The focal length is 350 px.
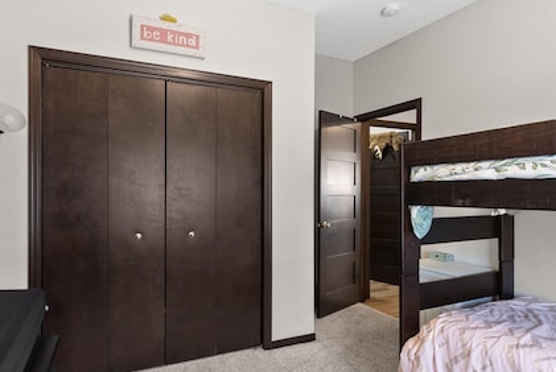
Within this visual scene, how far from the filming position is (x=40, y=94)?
1951 mm

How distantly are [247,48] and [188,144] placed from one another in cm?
88

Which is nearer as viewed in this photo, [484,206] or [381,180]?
[484,206]

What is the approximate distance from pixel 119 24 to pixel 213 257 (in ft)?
5.48

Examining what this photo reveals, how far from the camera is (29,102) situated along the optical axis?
1912mm

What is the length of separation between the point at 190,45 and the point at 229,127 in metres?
0.61

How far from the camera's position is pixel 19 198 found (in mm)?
1858

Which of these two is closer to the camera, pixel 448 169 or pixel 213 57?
pixel 448 169

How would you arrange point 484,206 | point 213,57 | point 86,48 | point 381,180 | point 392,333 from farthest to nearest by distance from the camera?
point 381,180 > point 392,333 > point 213,57 > point 86,48 > point 484,206

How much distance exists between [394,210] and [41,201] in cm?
405

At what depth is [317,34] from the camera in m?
3.38

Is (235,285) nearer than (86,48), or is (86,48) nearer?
(86,48)

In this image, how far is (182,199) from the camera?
93.1 inches

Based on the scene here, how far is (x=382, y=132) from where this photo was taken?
17.3 ft

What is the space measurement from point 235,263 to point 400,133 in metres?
3.49

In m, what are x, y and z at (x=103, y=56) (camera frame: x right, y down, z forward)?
(-1.10, -0.81, 2.14)

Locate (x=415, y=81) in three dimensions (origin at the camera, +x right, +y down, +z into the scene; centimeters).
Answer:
(122, -94, 338)

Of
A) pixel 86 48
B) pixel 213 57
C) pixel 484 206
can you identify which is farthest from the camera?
pixel 213 57

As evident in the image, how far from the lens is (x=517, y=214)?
2.62 metres

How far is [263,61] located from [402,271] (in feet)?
5.91

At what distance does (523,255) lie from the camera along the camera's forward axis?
2581mm

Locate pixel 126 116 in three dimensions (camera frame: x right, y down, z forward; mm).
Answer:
(-996, -445, 2199)

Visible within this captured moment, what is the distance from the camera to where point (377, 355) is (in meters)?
2.54
